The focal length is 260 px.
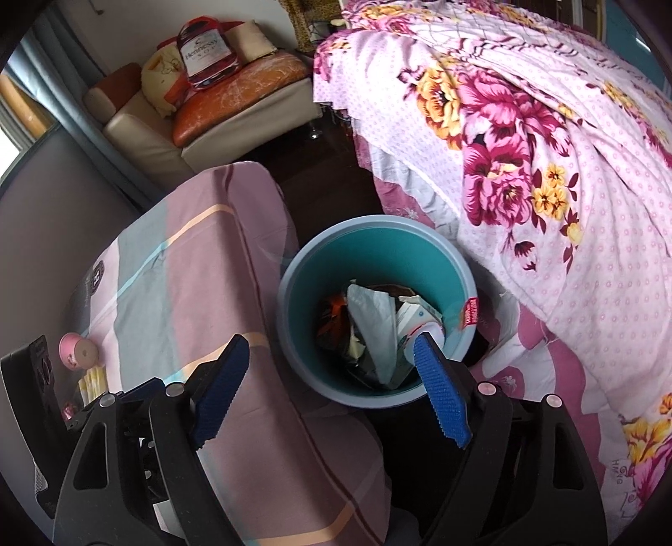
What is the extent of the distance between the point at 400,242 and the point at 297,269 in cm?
14.5

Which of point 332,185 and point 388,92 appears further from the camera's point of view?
point 332,185

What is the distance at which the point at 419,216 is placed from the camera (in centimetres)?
51.2

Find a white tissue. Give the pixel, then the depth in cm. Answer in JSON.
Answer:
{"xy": [376, 324], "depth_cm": 35.4}

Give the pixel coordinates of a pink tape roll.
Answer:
(78, 351)

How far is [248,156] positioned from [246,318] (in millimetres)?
1139

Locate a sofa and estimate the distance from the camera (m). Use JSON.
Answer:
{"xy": [219, 114], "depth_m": 0.834}

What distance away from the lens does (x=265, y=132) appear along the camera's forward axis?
3.252 ft

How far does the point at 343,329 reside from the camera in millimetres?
363

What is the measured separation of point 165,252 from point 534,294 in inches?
18.62

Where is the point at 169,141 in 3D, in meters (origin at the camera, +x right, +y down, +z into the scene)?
(-0.695, -0.555, 0.839)

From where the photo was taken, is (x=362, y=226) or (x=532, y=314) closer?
(x=532, y=314)

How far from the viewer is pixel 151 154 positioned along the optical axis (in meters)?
0.816

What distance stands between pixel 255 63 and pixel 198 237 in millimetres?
1141

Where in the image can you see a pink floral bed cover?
(546, 160)

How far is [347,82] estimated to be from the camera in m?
0.419

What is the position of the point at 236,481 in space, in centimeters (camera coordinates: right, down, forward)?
(-9.4, 20.6, 17.7)

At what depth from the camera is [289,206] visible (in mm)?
1044

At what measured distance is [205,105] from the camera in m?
0.853

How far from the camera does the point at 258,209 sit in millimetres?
481

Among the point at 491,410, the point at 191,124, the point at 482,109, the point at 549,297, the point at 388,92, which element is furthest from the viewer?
the point at 191,124
